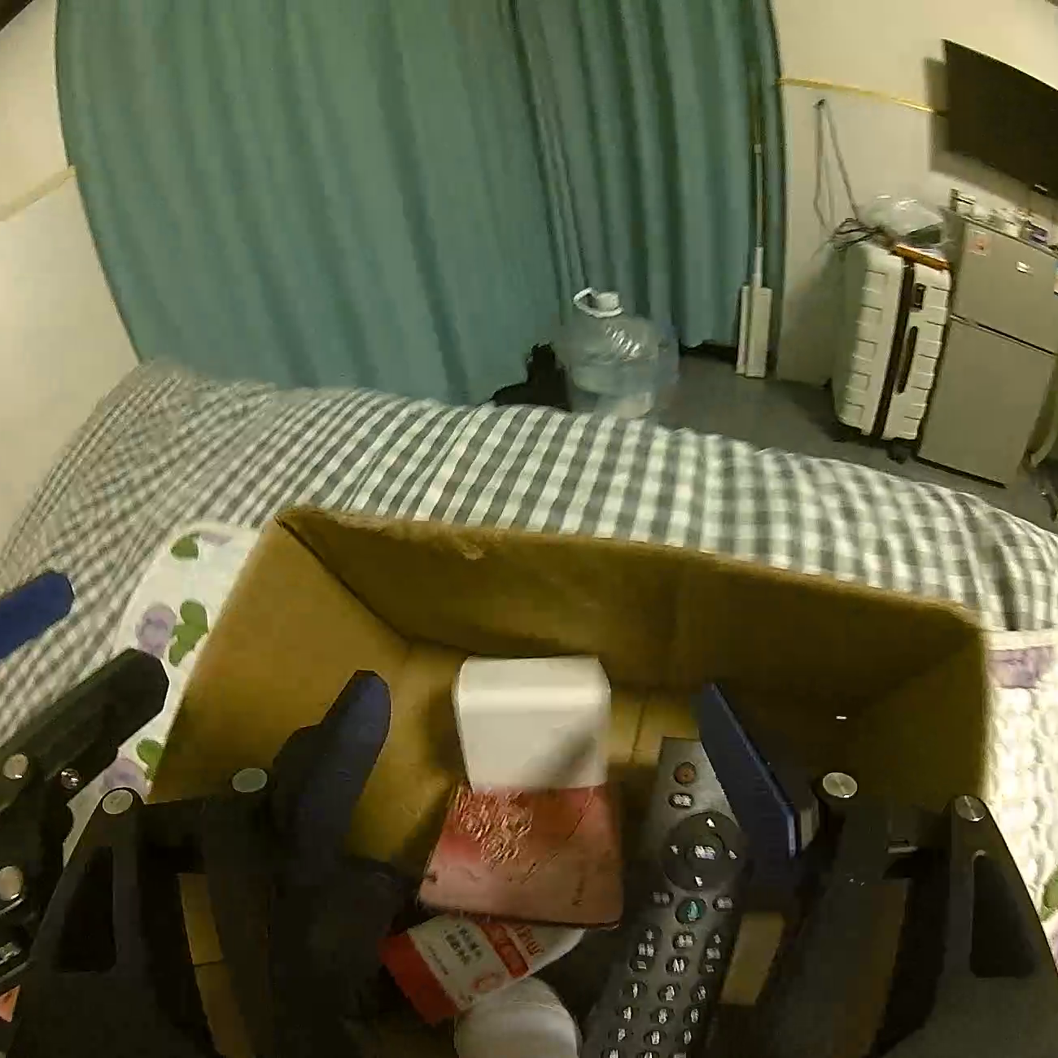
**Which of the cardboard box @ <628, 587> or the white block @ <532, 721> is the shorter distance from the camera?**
cardboard box

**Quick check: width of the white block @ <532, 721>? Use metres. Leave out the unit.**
0.054

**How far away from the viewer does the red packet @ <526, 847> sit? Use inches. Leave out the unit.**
5.9

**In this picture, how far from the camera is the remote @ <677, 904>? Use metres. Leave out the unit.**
0.124

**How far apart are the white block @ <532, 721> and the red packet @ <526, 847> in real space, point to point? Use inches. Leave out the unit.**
1.8

